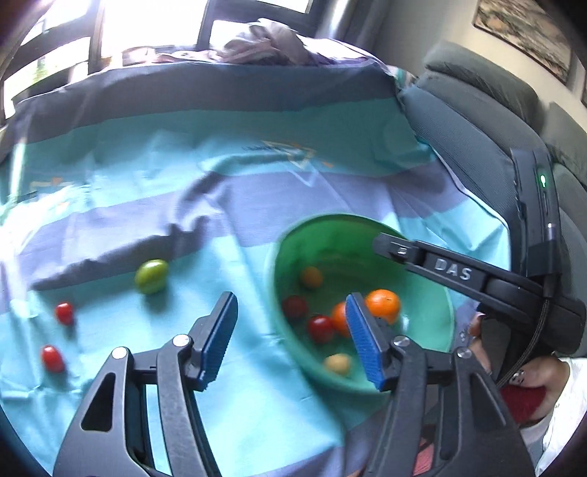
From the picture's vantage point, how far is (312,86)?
49.8 cm

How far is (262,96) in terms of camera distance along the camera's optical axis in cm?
49.9

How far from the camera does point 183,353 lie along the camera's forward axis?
0.221 ft

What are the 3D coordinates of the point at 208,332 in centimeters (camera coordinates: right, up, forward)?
(-3.5, -3.7, 8.0)

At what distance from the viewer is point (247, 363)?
19.0 cm

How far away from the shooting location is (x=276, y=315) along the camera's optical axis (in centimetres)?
15.6

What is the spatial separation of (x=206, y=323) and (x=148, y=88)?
56.0 cm

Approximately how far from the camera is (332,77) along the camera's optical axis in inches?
18.82

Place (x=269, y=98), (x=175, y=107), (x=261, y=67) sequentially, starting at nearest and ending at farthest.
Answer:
(x=175, y=107) < (x=261, y=67) < (x=269, y=98)

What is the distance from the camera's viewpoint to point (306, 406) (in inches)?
6.00

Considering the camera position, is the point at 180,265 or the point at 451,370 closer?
the point at 451,370

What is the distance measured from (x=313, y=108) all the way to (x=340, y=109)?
7.8 centimetres

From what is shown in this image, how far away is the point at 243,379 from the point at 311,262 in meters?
0.163

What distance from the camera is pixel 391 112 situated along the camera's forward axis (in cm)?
55.9

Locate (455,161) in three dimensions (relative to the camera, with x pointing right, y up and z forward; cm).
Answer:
(50.6, 24.8, 54.3)

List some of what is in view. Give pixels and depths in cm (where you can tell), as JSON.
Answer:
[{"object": "smooth green oval fruit", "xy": [151, 275], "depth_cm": 20.5}, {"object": "grey upholstered sofa", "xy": [473, 109]}]

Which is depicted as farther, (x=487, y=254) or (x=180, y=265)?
(x=487, y=254)

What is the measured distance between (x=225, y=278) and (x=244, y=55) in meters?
0.553
